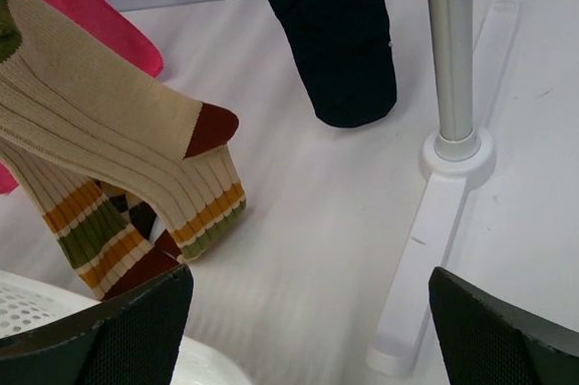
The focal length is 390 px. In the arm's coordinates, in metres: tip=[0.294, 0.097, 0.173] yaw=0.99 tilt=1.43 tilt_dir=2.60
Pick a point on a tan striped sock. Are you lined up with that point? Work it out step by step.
Tan striped sock: at (79, 108)
Where the gripper would land if lowered straight down: (374, 361)
Gap right in the image ≈ -0.113 m
Gap up in the image ≈ 0.094 m
Image right, in the arm's axes = (cos(yaw), sin(yaw)) = (cos(0.99), sin(0.99)) = (0.549, 0.836)
Image up, in the arm's axes = (-sin(yaw), cos(yaw)) = (-0.836, 0.549)
Move = gap right · image right + gap up · image up = -0.113 · (0.549, 0.836) + 0.094 · (-0.836, 0.549) = (-0.141, -0.043) m
Goal = tip + move = (0.294, 0.097) + (-0.141, -0.043) = (0.153, 0.054) m
Distance to move = √((-0.141)² + (-0.043)²) = 0.147 m
Lined up (within 0.02 m)? 0.147 ≥ 0.02, so no
